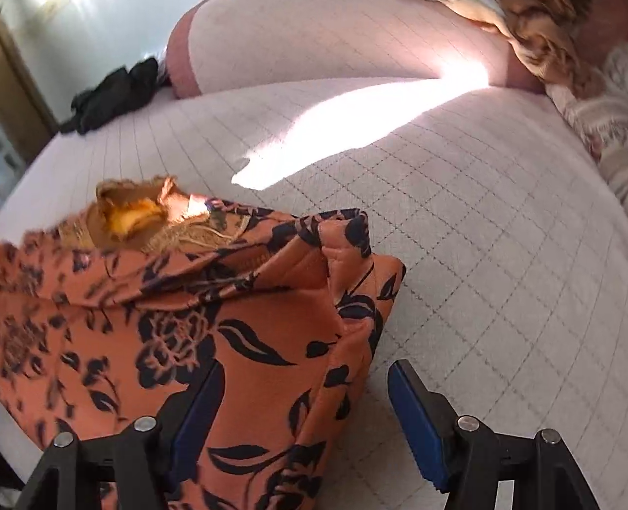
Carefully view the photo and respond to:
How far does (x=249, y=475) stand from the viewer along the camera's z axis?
0.355ft

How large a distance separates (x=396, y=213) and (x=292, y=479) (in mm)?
206

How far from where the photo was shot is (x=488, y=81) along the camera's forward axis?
1.407ft

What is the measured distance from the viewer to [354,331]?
5.73 inches

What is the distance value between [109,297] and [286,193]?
0.178 m

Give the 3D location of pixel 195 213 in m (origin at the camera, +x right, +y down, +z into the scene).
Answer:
(-0.106, -0.039, 0.256)

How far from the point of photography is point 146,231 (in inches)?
10.02

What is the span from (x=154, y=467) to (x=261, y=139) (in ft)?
1.177

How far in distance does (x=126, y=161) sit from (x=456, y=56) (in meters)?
0.591

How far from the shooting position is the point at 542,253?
197 mm

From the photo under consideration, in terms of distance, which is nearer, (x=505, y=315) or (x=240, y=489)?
(x=240, y=489)

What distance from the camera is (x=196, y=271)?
186mm

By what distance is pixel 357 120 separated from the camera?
1.162ft

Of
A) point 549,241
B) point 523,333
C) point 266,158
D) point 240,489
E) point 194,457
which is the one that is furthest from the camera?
point 266,158

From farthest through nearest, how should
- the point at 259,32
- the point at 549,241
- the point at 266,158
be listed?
the point at 259,32
the point at 266,158
the point at 549,241

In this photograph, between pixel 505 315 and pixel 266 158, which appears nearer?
pixel 505 315

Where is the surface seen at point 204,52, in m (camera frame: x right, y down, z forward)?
(-0.222, -0.433, 0.505)

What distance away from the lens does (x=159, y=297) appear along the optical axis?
0.187m

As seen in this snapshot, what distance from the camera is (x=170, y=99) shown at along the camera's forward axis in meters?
0.579

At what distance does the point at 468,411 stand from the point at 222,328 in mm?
151

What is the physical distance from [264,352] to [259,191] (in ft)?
0.580

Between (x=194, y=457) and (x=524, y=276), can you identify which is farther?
(x=524, y=276)

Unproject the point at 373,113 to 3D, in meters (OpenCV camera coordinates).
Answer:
(0.078, -0.187, 0.364)
